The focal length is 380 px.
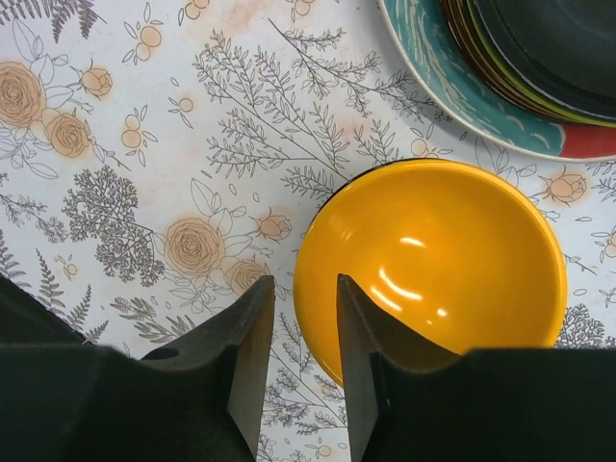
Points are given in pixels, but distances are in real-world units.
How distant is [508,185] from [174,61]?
0.192 metres

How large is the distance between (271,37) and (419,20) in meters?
0.080

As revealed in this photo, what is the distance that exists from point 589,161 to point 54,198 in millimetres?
314

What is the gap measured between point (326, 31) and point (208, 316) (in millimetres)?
191

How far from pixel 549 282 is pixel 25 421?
0.574 ft

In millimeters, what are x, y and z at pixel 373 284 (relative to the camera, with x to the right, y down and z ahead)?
(35, 26, 203)

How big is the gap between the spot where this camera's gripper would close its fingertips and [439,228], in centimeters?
8.1

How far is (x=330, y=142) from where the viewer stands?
22.2 centimetres

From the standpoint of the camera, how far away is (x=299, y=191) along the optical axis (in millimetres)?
230

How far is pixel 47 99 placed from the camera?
23.4 cm

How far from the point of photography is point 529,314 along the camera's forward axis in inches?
6.47

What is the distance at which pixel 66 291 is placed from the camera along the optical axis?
0.262 meters

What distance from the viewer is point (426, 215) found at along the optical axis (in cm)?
18.8

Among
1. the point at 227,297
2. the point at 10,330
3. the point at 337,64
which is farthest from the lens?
the point at 10,330

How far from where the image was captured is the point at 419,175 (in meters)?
0.164

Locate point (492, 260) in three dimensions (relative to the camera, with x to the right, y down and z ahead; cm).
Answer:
(8.8, 1.2, 17.9)

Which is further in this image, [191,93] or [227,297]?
[227,297]

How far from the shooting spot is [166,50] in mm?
220

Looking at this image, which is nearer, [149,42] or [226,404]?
[226,404]

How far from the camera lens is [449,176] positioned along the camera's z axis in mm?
158

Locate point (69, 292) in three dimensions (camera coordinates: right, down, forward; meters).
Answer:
(-0.167, 0.040, 0.262)

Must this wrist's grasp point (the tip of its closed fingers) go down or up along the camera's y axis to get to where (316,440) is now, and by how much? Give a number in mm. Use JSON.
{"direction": "down", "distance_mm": 127}

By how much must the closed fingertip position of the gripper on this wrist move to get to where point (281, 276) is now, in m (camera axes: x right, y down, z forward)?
(-0.016, 0.008, 0.095)

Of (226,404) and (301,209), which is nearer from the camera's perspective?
(226,404)

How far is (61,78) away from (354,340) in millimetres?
249

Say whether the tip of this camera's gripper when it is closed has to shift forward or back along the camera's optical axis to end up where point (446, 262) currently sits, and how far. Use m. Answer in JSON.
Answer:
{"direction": "forward", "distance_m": 0.045}

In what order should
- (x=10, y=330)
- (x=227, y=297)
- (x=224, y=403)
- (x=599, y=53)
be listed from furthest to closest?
(x=10, y=330)
(x=227, y=297)
(x=599, y=53)
(x=224, y=403)
